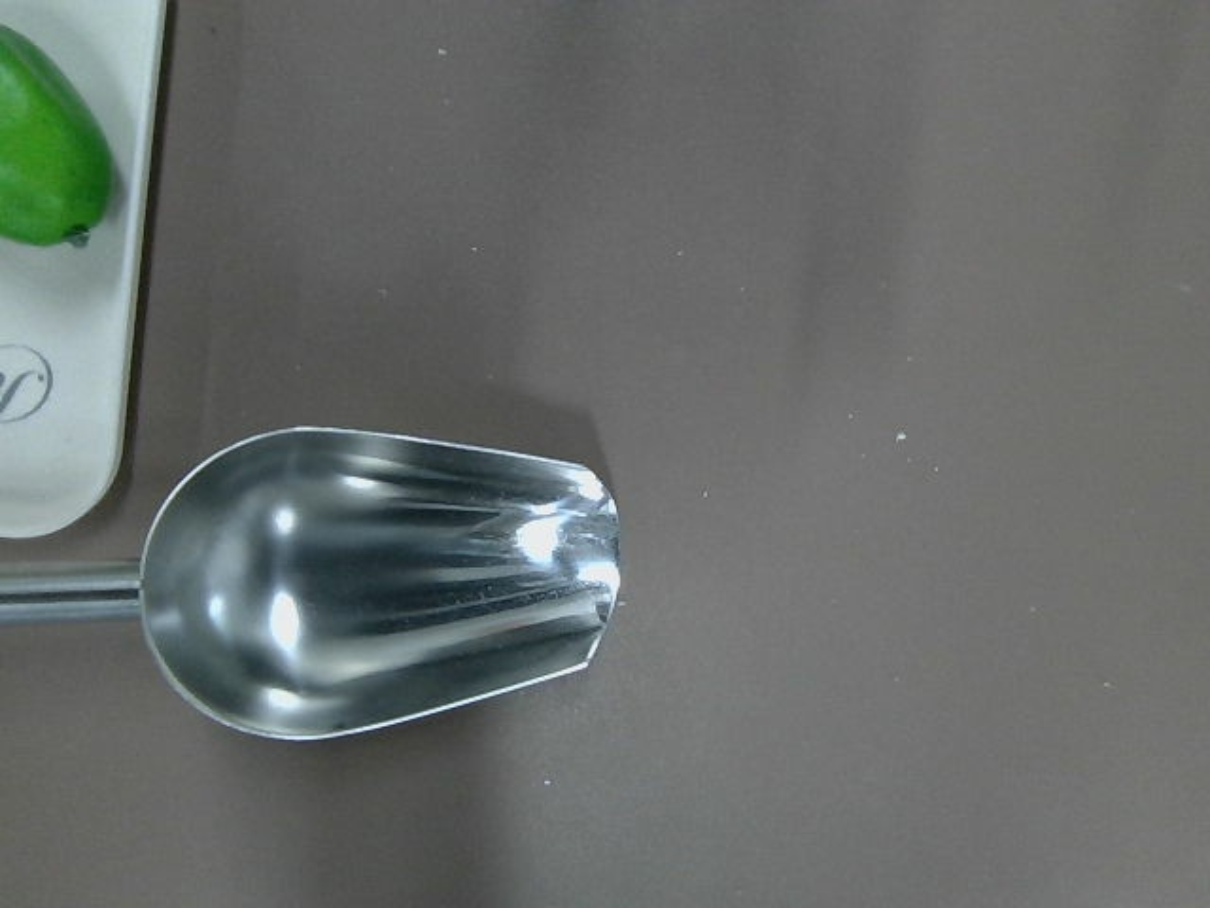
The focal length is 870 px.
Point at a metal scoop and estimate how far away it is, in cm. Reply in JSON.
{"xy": [333, 581], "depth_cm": 29.0}
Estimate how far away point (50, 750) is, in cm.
31.5
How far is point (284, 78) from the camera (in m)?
0.289
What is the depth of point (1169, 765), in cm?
32.6
